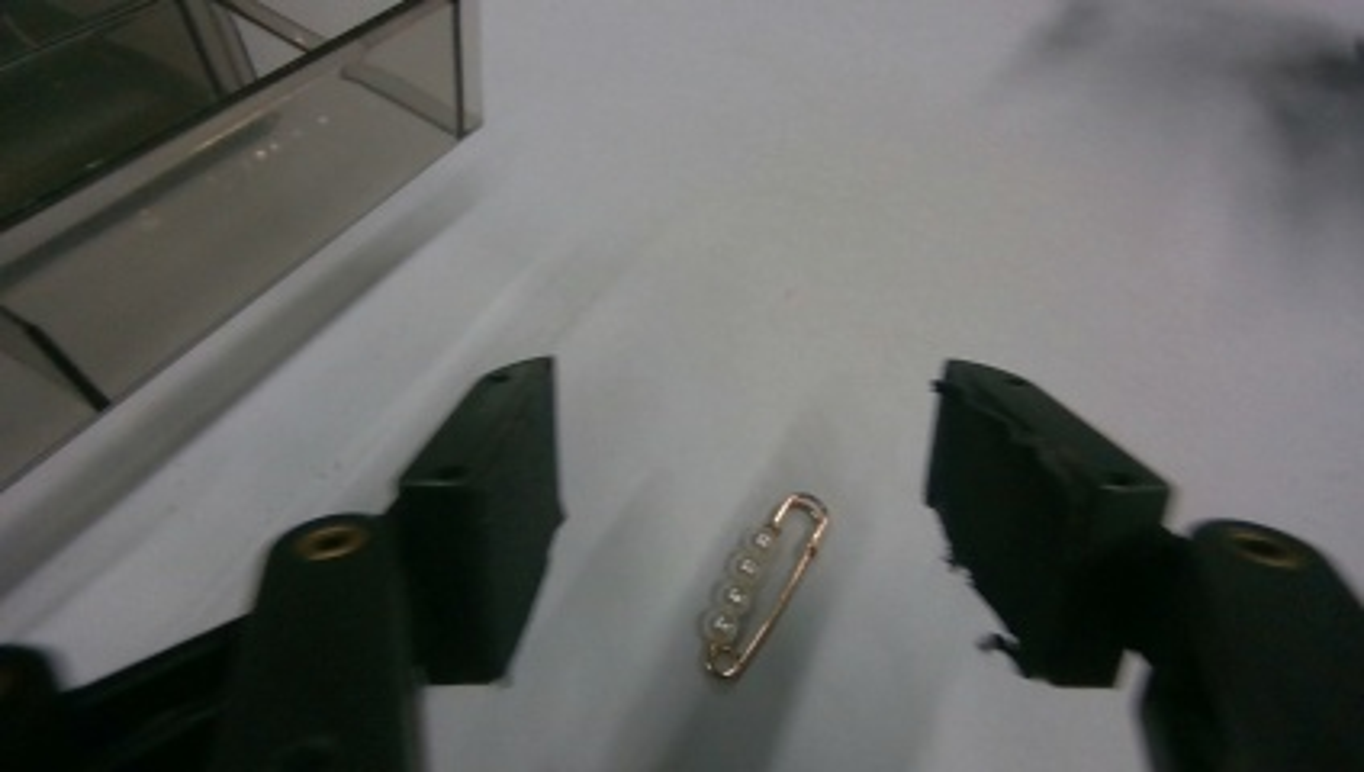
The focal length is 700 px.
The estimated depth of the small gold bar-shaped hair clip from the camera is 5 inches.
